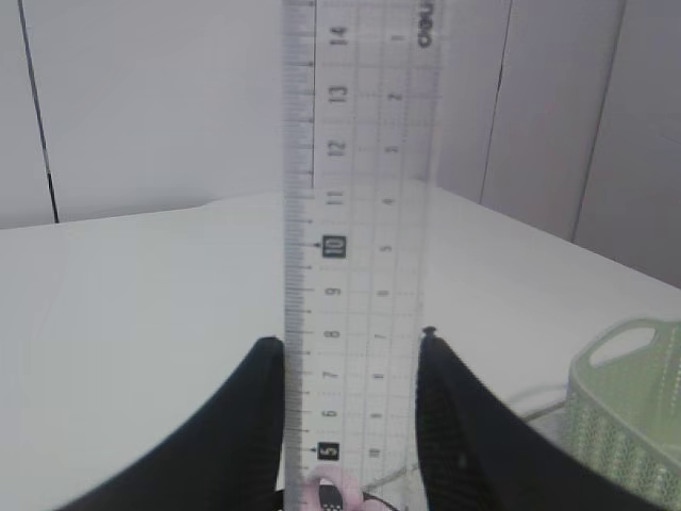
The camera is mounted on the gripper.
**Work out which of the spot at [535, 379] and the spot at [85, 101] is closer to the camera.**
the spot at [535, 379]

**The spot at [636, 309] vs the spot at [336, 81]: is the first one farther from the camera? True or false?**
true

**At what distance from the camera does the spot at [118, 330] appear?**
~480mm

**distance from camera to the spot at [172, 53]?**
~723mm

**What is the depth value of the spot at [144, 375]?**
~422mm

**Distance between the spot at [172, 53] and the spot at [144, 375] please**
~476mm

